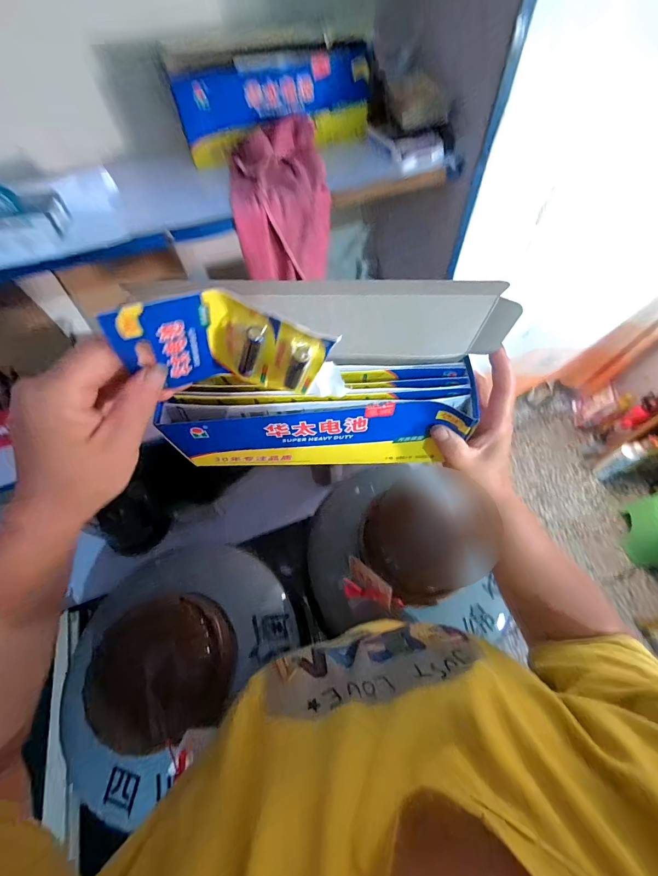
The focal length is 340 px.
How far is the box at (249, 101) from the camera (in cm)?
43.8
